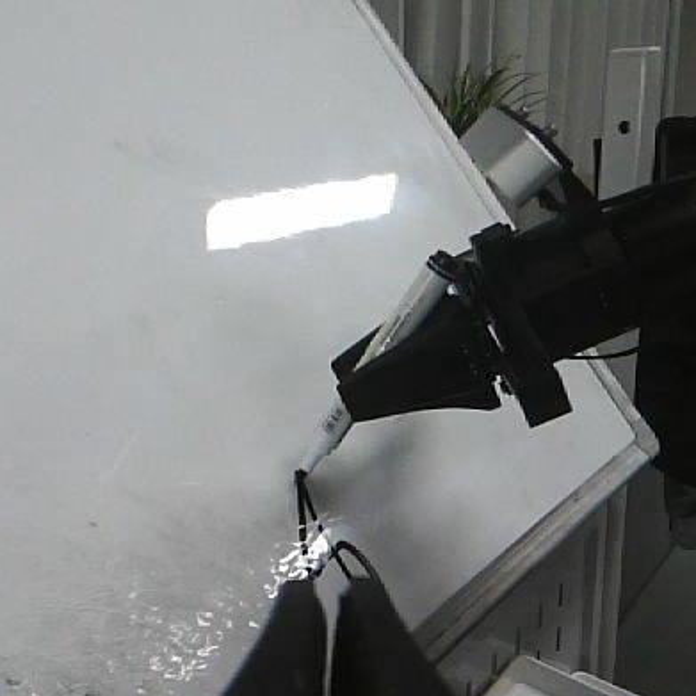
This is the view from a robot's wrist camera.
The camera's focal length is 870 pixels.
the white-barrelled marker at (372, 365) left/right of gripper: Right.
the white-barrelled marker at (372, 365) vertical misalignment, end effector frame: Down by 61mm.
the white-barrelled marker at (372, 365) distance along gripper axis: 290mm.
